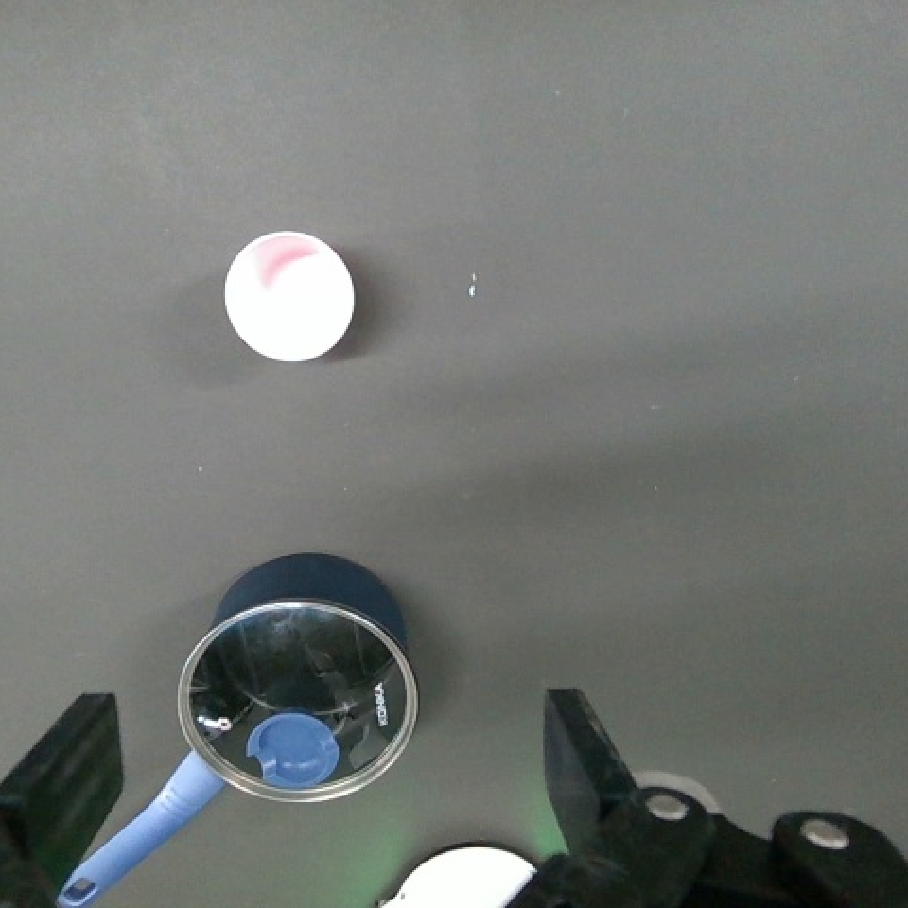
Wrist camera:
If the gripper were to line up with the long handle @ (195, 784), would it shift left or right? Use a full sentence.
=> To line up with the long handle @ (195, 784), the gripper must shift left.
